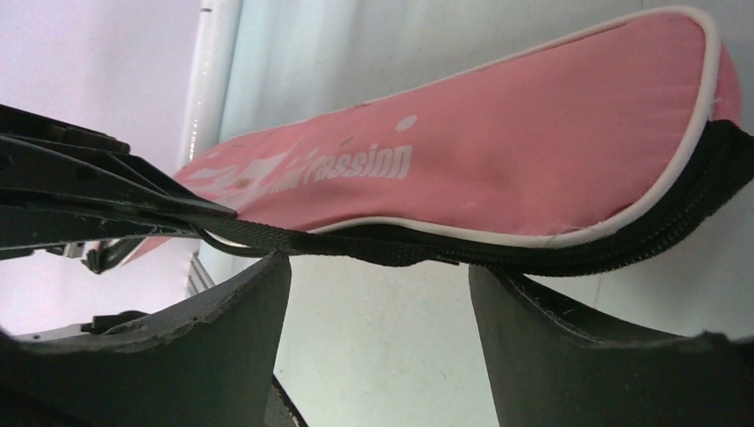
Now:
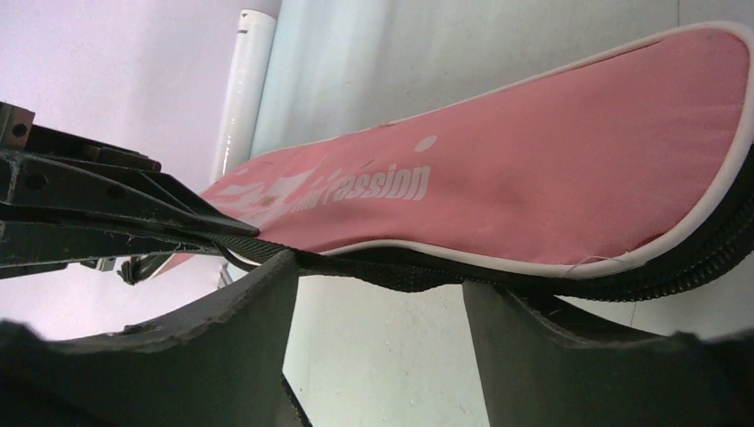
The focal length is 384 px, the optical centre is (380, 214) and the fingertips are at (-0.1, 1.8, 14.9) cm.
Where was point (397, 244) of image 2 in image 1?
[384, 221]
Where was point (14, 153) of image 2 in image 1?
out of view
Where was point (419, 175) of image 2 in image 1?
[401, 154]
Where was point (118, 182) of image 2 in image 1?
[88, 163]
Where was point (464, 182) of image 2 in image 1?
[446, 160]
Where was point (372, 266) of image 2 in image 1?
[360, 242]
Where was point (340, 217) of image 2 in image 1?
[322, 196]
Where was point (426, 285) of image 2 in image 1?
[413, 259]
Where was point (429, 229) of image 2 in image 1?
[414, 205]
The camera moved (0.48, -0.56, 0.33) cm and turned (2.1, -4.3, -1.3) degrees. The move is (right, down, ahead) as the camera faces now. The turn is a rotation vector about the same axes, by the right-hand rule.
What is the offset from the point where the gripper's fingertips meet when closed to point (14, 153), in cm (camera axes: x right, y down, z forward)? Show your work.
Same point in image 1: out of view, so can't triangulate
Depth by eye ≈ 16.6 cm
Right of the camera ≈ -16.0 cm
Down from the camera ≈ -2.7 cm
From the fingertips = (right, down, depth) − fingertips = (-16.0, -2.7, 16.6) − (-0.1, 1.8, 14.9) = (-15.9, -4.5, 1.7) cm
Would the fingertips close on that exact spot? no
